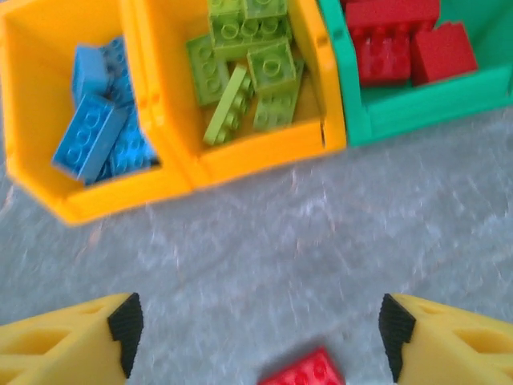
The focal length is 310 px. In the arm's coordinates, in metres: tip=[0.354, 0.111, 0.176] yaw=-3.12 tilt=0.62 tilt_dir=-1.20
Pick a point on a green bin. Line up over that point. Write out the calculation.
Green bin: at (401, 116)
Spot straight below the gripper: (309, 258)
Error right in the picture ≈ 0.067 m
Error up in the picture ≈ 0.098 m
Picture right, in the arm's axes = (cos(yaw), sin(yaw)) = (cos(-3.12), sin(-3.12)) = (-1.000, -0.022)
Picture up, in the arm's axes = (-sin(yaw), cos(yaw)) = (0.022, -1.000)
Move = error right × picture right + error up × picture up = 0.067 × (-1.000, -0.022) + 0.098 × (0.022, -1.000) = (-0.065, -0.099) m
Target = tip + move = (0.354, 0.111) + (-0.065, -0.099) = (0.289, 0.012) m
Length of the move = √((-0.065)² + (-0.099)²) = 0.118 m
Already lined up (within 0.02 m)? 0.118 ≥ 0.02, so no
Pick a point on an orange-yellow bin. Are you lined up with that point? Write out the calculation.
Orange-yellow bin: at (96, 200)
Spot straight below the gripper: (309, 258)
Error right in the picture ≈ -0.166 m
Error up in the picture ≈ 0.046 m
Picture right, in the arm's axes = (cos(yaw), sin(yaw)) = (cos(-3.12), sin(-3.12)) = (-1.000, -0.022)
Picture up, in the arm's axes = (-sin(yaw), cos(yaw)) = (0.022, -1.000)
Move = error right × picture right + error up × picture up = -0.166 × (-1.000, -0.022) + 0.046 × (0.022, -1.000) = (0.167, -0.042) m
Target = tip + move = (0.354, 0.111) + (0.167, -0.042) = (0.521, 0.069) m
Length of the move = √(0.167² + (-0.042)²) = 0.172 m
Lined up (within 0.02 m)? 0.172 ≥ 0.02, so no
